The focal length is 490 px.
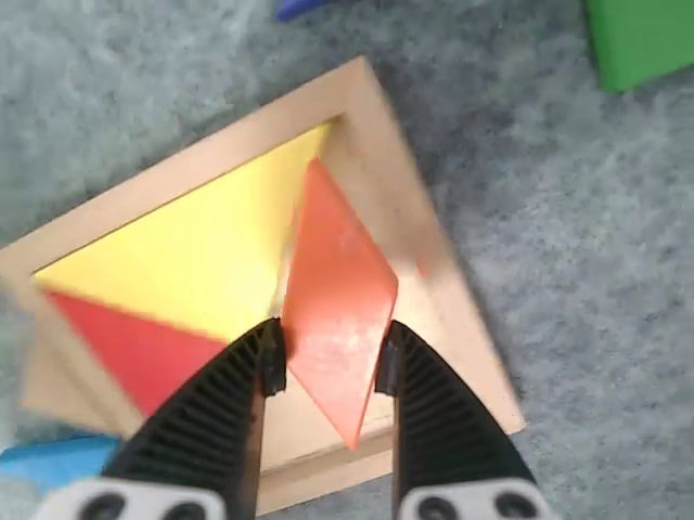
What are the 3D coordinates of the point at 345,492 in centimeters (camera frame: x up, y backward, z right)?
(-9.3, -19.3, 0.1)

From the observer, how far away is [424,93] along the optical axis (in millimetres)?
133

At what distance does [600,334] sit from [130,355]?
0.152 meters

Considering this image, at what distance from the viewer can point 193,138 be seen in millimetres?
149

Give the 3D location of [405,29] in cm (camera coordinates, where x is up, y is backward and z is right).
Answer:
(5.8, -12.7, 1.6)

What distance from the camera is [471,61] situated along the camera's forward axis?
12.7 cm

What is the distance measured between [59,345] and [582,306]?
171 millimetres

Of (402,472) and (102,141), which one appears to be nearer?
(402,472)

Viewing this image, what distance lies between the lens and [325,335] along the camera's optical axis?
12.2 centimetres

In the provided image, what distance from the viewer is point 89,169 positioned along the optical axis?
0.160 m

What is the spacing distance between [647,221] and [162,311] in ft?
0.480

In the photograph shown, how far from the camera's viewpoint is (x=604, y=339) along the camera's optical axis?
6.02 inches

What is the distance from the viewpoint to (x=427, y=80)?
0.131 m

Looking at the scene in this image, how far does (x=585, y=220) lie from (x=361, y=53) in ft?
0.256

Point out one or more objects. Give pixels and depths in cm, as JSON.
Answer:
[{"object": "orange parallelogram", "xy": [338, 294], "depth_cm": 11.8}, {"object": "wooden tray", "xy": [434, 249], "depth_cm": 14.5}]

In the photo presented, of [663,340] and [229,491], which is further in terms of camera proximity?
[663,340]

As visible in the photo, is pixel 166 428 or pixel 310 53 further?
pixel 310 53

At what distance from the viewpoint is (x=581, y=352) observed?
15.6cm
